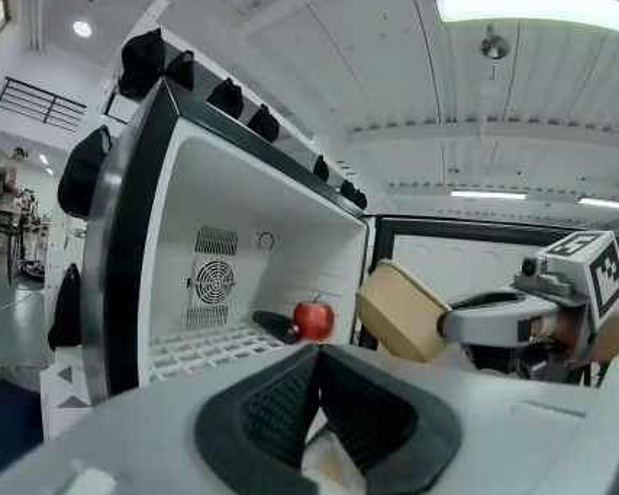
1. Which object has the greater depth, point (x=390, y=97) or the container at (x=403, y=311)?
point (x=390, y=97)
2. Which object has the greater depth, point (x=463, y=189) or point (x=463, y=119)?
point (x=463, y=189)
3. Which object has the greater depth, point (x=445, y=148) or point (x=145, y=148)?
point (x=445, y=148)
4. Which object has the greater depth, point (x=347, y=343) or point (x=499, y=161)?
point (x=499, y=161)
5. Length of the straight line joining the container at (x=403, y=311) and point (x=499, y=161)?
about 3.78 m
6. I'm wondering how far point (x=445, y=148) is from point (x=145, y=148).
about 3.47 m
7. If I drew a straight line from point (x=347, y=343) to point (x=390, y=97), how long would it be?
about 2.56 m
